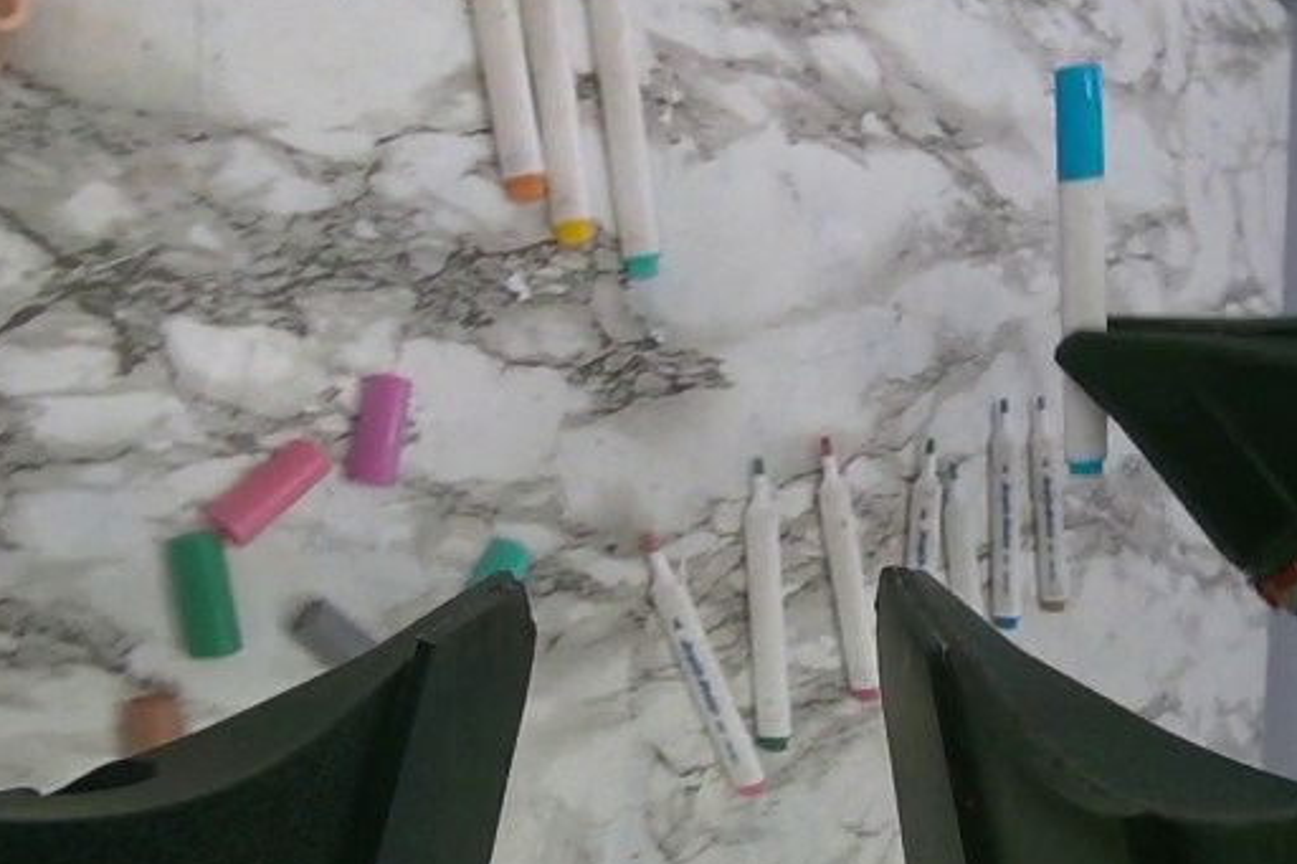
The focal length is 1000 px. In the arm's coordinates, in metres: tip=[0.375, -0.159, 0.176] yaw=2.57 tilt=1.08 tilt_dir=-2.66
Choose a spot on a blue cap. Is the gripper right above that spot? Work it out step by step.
Blue cap: at (1080, 84)
Spot straight below the gripper: (312, 538)
Error right in the image ≈ 0.153 m
Error up in the image ≈ 0.122 m
Image right, in the arm's axes = (cos(yaw), sin(yaw)) = (cos(2.57), sin(2.57)) = (-0.841, 0.541)
Image up, in the arm's axes = (-sin(yaw), cos(yaw)) = (-0.541, -0.841)
Move = error right × image right + error up × image up = 0.153 × (-0.841, 0.541) + 0.122 × (-0.541, -0.841) = (-0.195, -0.020) m
New position = tip + move = (0.375, -0.159) + (-0.195, -0.020) = (0.180, -0.179) m
Length of the move = √((-0.195)² + (-0.020)²) = 0.196 m
Lined up (within 0.02 m)? 0.196 ≥ 0.02, so no
